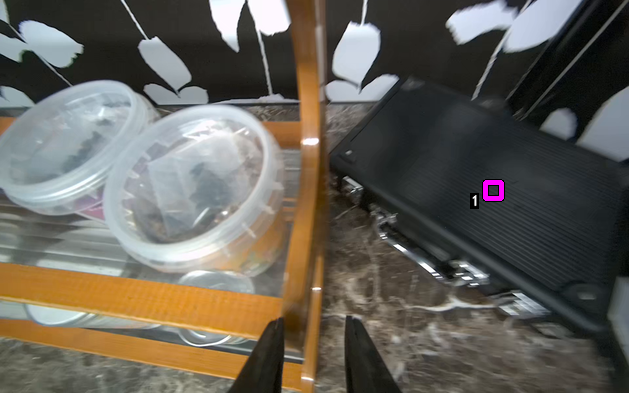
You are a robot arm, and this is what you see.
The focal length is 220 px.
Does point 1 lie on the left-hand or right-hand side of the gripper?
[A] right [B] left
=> [A]
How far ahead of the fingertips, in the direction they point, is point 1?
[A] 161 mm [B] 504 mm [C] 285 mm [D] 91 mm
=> [A]
